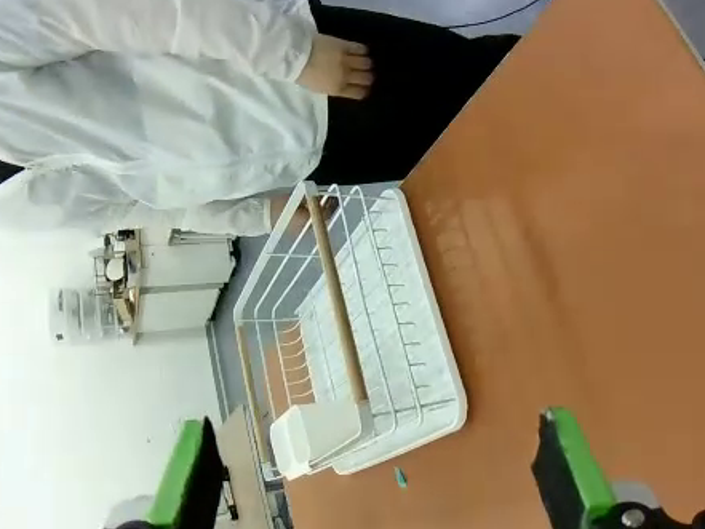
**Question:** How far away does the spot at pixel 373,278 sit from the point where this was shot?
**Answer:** 833 mm or so.

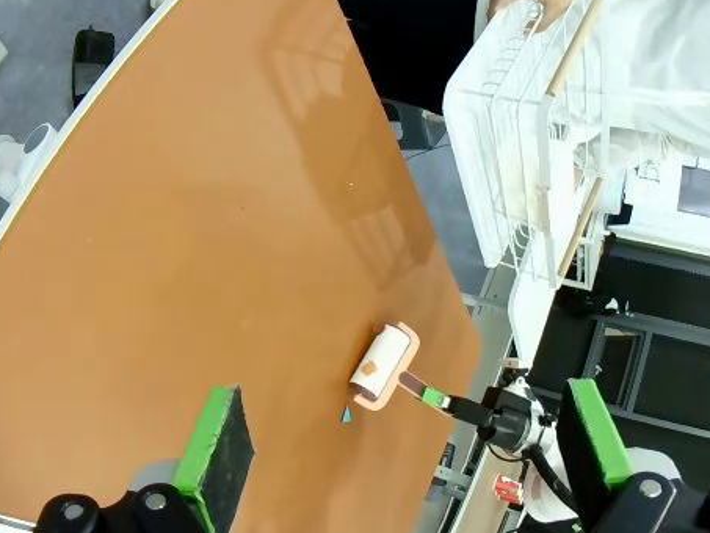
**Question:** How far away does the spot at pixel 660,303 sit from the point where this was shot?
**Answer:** 3542 mm or so.

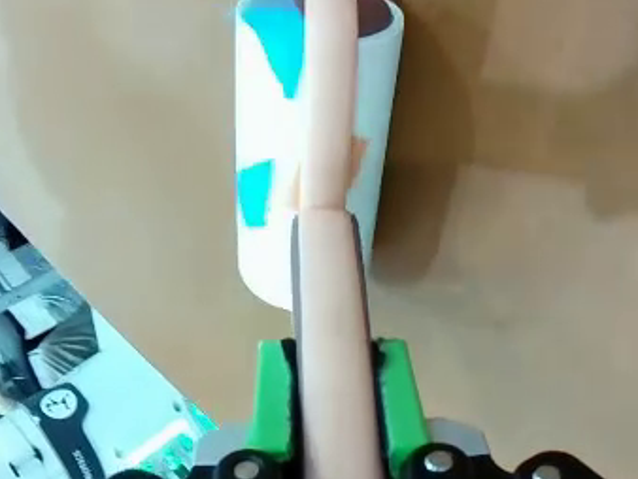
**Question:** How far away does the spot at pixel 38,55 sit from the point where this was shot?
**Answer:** 433 mm or so.

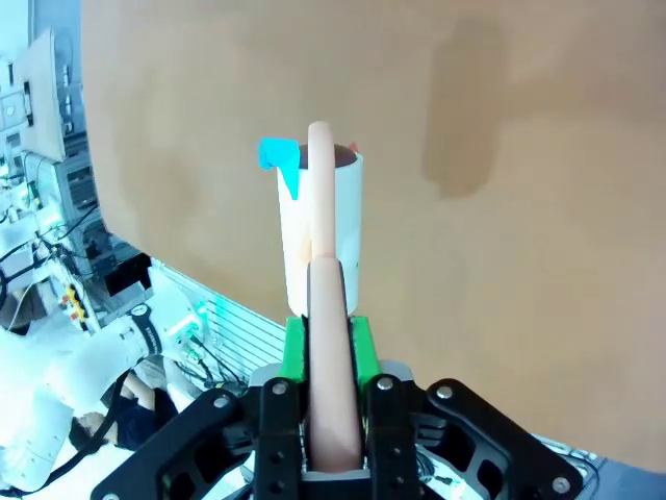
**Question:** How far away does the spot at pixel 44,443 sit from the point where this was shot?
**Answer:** 528 mm or so.

